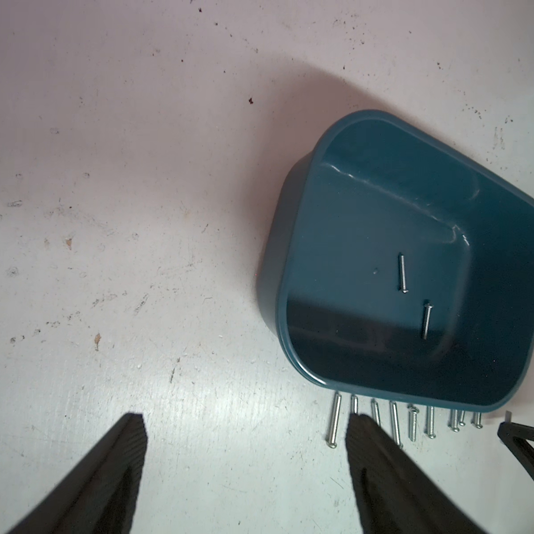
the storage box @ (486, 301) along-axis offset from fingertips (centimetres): 17.8
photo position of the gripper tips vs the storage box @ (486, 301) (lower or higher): lower
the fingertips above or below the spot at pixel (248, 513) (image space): above
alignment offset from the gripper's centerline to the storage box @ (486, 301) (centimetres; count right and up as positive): (23.4, -7.3)
